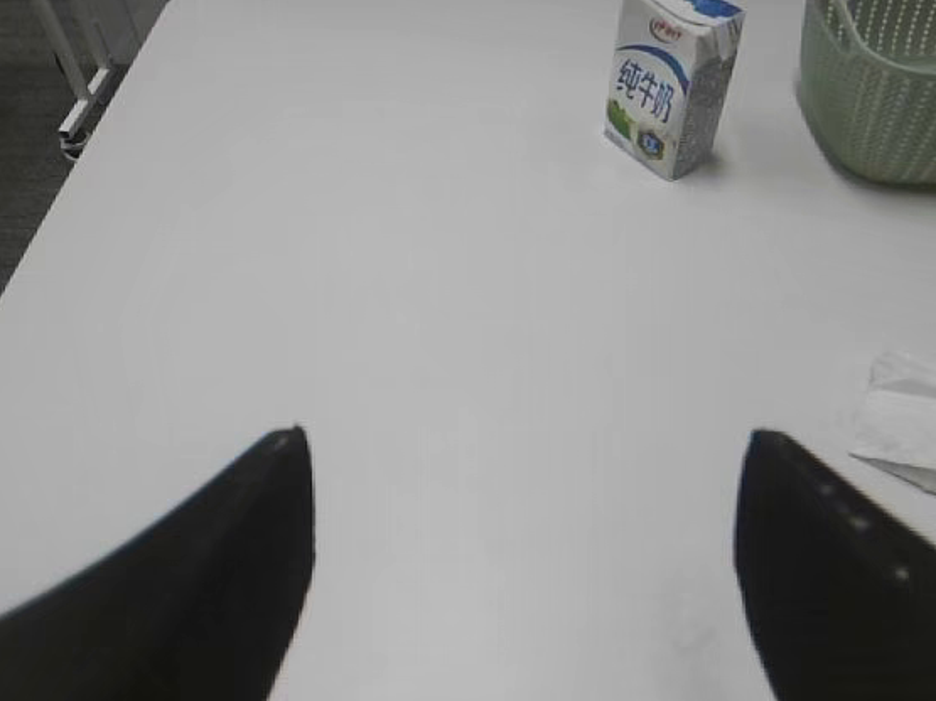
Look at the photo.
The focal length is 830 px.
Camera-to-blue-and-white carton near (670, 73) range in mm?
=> 476 mm
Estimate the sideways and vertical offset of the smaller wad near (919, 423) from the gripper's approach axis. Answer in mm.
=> 185 mm right and 127 mm down
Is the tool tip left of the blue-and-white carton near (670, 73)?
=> yes
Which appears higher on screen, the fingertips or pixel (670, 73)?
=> pixel (670, 73)
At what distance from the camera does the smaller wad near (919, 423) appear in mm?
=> 384 mm
